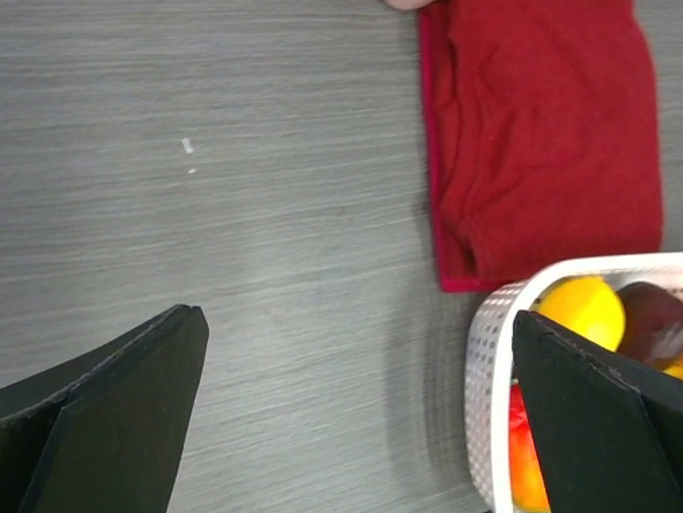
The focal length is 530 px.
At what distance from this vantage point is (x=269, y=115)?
1.281 feet

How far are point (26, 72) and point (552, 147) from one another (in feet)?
1.27

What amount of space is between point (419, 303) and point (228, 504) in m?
0.21

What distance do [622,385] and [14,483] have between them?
0.09 m

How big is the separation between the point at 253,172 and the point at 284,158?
0.03 meters

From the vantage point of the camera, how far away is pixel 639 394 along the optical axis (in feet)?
0.27

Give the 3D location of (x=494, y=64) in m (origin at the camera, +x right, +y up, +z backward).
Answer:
(0.121, 0.152, -0.410)

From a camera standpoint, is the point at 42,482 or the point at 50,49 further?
the point at 50,49

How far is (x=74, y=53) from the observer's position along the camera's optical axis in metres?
0.35

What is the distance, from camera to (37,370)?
349mm

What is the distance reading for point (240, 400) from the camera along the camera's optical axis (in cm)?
38.8

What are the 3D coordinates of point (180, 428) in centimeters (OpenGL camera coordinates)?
(-3.9, -4.2, -13.1)

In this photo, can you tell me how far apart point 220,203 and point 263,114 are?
0.07 metres

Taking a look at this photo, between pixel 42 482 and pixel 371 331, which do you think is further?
pixel 371 331

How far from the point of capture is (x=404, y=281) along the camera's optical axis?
424 mm

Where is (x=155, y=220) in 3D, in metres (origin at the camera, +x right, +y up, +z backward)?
(-0.127, 0.025, -0.369)

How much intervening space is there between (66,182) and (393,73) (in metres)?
0.25

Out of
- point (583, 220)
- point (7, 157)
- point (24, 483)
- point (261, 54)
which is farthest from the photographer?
point (583, 220)

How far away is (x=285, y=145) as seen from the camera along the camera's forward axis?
1.294 feet

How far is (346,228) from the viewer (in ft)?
1.34

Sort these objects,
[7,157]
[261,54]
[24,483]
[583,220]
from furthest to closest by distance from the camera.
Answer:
[583,220]
[261,54]
[7,157]
[24,483]

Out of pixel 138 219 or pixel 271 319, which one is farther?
pixel 271 319

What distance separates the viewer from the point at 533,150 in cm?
42.4
